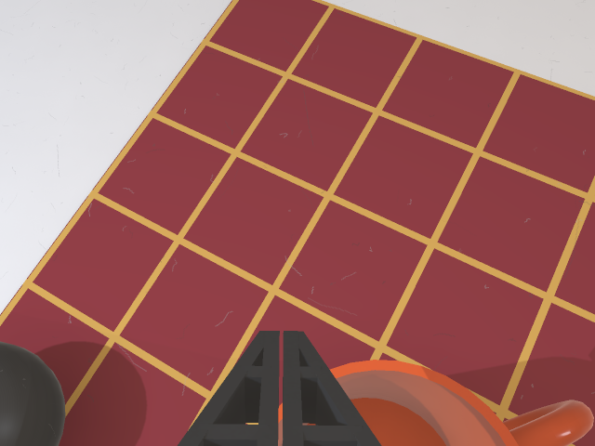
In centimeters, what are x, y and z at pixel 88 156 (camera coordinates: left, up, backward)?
(12.0, 3.8, -31.2)

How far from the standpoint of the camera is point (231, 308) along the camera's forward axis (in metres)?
0.270

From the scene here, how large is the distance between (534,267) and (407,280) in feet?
0.198

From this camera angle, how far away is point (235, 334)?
26.5 centimetres

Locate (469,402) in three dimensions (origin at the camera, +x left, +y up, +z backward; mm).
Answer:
(-49, -51, -157)

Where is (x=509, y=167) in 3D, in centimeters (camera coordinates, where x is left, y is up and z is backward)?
(-11.0, 2.9, -28.8)

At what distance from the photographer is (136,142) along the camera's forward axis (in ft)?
1.022

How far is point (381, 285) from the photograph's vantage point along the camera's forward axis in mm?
269

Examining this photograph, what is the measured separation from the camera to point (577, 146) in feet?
0.952

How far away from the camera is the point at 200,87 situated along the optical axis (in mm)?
323

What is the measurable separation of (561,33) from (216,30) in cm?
20.4

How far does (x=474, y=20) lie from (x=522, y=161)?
97 mm

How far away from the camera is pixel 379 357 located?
256mm

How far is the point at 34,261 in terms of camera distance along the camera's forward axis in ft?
0.948

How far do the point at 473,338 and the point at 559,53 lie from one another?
17.4 cm

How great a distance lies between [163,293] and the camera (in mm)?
276

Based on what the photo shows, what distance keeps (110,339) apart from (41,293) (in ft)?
0.155
